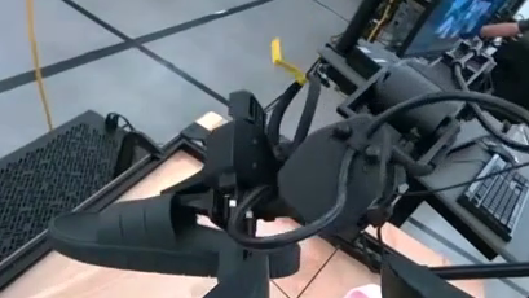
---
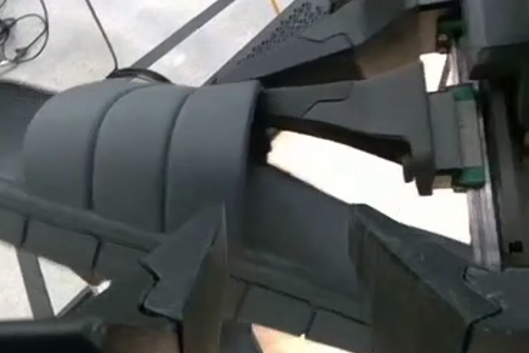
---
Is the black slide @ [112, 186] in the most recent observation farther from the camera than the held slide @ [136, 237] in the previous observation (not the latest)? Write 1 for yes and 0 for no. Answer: 0
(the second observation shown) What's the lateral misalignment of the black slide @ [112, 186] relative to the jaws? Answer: left 4.8 cm
